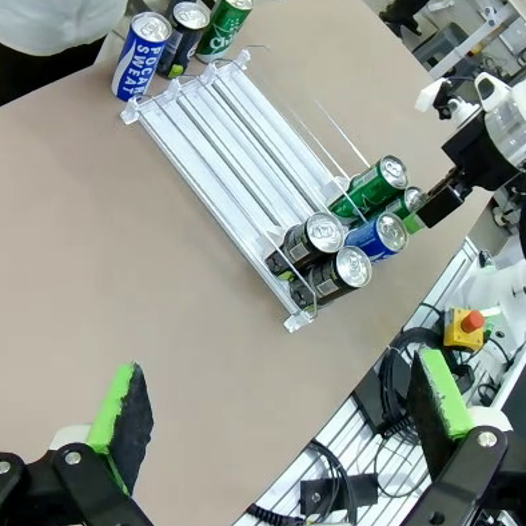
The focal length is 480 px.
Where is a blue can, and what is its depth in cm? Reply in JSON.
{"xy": [383, 235], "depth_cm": 57.5}
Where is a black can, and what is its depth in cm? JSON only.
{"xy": [191, 18], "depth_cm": 61.7}
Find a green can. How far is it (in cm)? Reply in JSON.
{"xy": [383, 180], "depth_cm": 61.5}
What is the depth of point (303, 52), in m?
0.85
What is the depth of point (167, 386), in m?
0.54
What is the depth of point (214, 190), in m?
0.66
